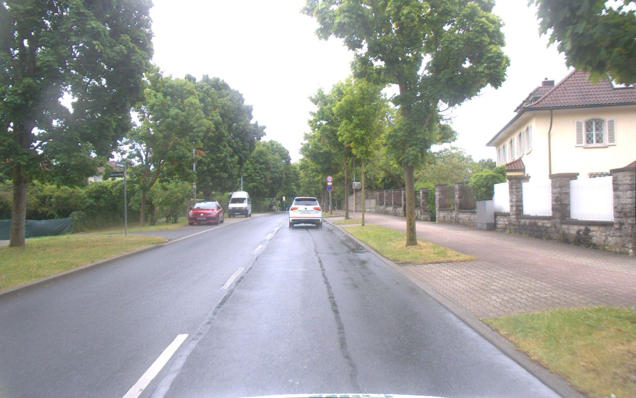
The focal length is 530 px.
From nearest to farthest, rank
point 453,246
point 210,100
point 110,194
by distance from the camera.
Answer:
point 453,246 < point 110,194 < point 210,100

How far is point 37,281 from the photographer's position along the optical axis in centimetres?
898

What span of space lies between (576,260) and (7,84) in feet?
49.8

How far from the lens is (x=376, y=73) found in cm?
1575

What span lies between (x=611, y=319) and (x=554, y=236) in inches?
427

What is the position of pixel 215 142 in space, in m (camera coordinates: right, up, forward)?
(-9.38, 4.39, 46.53)

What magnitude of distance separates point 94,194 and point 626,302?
110 feet

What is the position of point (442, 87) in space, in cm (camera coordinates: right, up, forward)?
(318, 277, 1429)

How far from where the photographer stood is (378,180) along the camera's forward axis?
56488 mm

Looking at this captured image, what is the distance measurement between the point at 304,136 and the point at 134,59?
156 ft

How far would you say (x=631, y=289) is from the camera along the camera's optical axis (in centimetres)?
756

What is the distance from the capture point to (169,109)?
110 ft

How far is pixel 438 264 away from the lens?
37.7ft

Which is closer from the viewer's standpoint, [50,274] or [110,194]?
[50,274]

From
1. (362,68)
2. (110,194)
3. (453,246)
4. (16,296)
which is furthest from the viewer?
(110,194)

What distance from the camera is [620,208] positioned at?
12.7m

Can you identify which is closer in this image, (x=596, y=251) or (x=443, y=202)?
(x=596, y=251)

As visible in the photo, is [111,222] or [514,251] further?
[111,222]

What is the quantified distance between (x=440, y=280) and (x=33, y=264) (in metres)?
8.34

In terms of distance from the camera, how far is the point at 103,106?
1728 centimetres

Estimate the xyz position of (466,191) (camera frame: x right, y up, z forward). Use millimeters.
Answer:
(6821, 170, 25373)

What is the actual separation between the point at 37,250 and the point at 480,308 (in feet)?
43.3

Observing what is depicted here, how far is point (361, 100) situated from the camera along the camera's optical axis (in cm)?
2640
